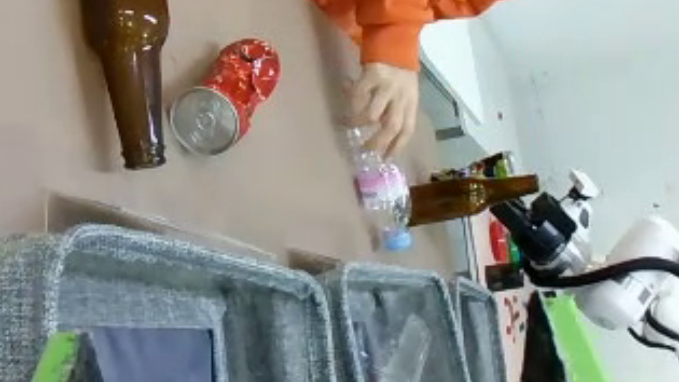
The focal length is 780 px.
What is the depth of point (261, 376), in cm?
53.4
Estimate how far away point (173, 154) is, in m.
0.55
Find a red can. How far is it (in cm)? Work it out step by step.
Position in the image: (223, 93)
Edge pixels: (203, 75), (251, 119)
Size in the image = √((251 − 203)² + (119 − 75)²) = 65 px
Physical size ≈ 4.8 cm
Distance = focal length × physical size / size in the image = 780 × 4.8 / 65 = 57.6 cm
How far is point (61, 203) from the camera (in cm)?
42.3
